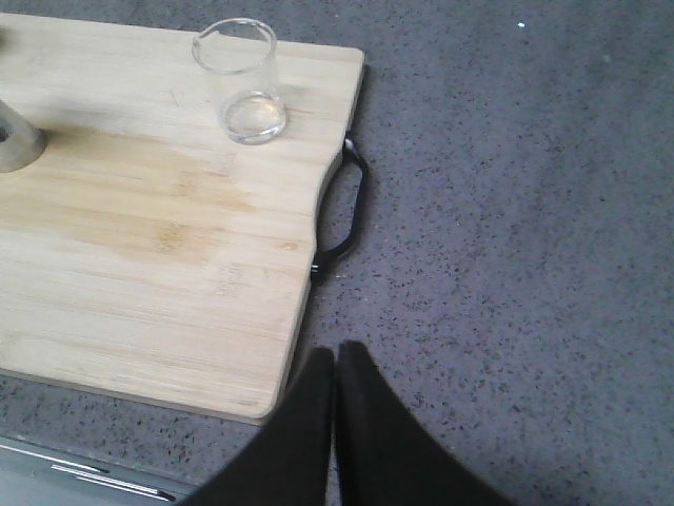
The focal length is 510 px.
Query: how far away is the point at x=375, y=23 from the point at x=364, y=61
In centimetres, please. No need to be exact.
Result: roughly 5 centimetres
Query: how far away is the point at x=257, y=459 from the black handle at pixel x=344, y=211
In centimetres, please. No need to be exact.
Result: roughly 26 centimetres
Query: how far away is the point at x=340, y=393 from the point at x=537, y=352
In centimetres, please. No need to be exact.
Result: roughly 21 centimetres
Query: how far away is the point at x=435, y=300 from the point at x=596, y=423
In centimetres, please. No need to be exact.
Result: roughly 10 centimetres
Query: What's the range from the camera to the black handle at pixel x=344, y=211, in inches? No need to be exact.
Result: roughly 13 inches
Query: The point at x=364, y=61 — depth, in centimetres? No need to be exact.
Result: roughly 41 centimetres
